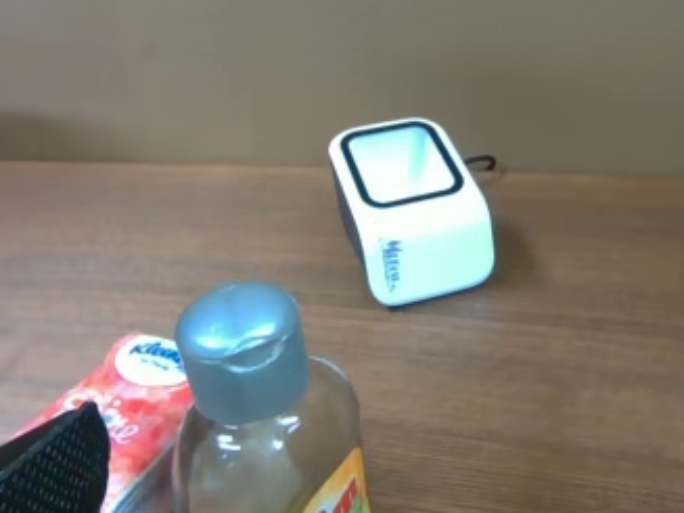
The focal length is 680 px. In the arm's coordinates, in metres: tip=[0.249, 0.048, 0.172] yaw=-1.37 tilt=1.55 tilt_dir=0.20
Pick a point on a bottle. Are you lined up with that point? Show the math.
Bottle: at (264, 447)
Going straight down, the gripper lands: below the image
Gap right in the image ≈ -0.047 m
Gap up in the image ≈ 0.059 m
Image right, in the arm's axes = (cos(yaw), sin(yaw)) = (cos(-1.37), sin(-1.37)) = (0.199, -0.980)
Image up, in the arm's axes = (-sin(yaw), cos(yaw)) = (0.980, 0.199)
Move = gap right × image right + gap up × image up = -0.047 × (0.199, -0.980) + 0.059 × (0.980, 0.199) = (0.048, 0.058) m
Goal = tip + move = (0.249, 0.048) + (0.048, 0.058) = (0.297, 0.106) m
Length of the move = √(0.048² + 0.058²) = 0.075 m
Lined up (within 0.02 m)? 0.075 ≥ 0.02, so no
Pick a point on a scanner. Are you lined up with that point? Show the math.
Scanner: at (408, 212)
Going straight down, the gripper lands: below the image
Gap right in the image ≈ -0.026 m
Gap up in the image ≈ 0.327 m
Image right, in the arm's axes = (cos(yaw), sin(yaw)) = (cos(-1.37), sin(-1.37)) = (0.199, -0.980)
Image up, in the arm's axes = (-sin(yaw), cos(yaw)) = (0.980, 0.199)
Move = gap right × image right + gap up × image up = -0.026 × (0.199, -0.980) + 0.327 × (0.980, 0.199) = (0.315, 0.091) m
Goal = tip + move = (0.249, 0.048) + (0.315, 0.091) = (0.564, 0.139) m
Length of the move = √(0.315² + 0.091²) = 0.328 m
Lined up (within 0.02 m)? 0.328 ≥ 0.02, so no
